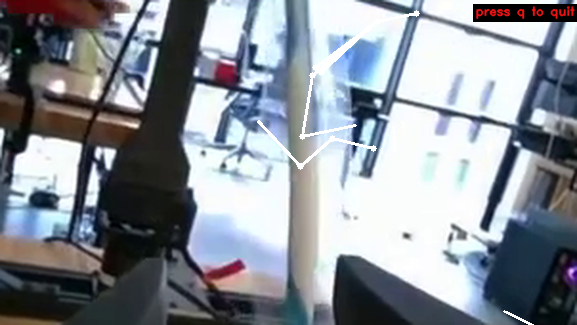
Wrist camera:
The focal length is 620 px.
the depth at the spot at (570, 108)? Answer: 3.97 meters.
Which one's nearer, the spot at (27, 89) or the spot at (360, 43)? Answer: The spot at (27, 89).
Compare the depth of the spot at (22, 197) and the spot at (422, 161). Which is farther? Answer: The spot at (422, 161).
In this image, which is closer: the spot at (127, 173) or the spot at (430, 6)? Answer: The spot at (127, 173).
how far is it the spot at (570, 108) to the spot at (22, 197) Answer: 3.18 meters.
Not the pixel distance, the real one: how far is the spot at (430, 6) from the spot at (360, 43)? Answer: 0.58 meters.
